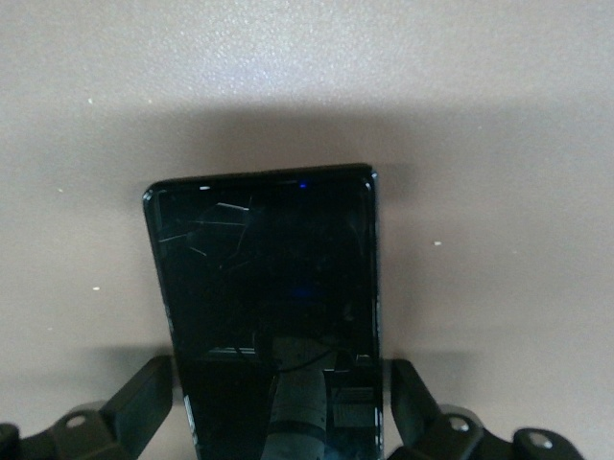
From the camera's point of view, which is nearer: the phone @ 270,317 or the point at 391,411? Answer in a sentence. Weighing the phone @ 270,317 against the point at 391,411 for camera distance, the nearer is the phone @ 270,317.
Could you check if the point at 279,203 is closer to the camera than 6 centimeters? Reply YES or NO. NO
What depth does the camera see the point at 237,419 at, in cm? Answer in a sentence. In this image, the depth of the point at 237,419 is roughly 13.4 centimeters.
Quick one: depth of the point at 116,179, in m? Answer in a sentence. The point at 116,179 appears at a camera distance of 0.119 meters.
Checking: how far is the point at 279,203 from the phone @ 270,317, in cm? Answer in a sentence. The direct distance between the point at 279,203 and the phone @ 270,317 works out to 3.8 centimeters.
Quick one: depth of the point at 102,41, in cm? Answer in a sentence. The camera is separated from the point at 102,41 by 10.7 centimeters.
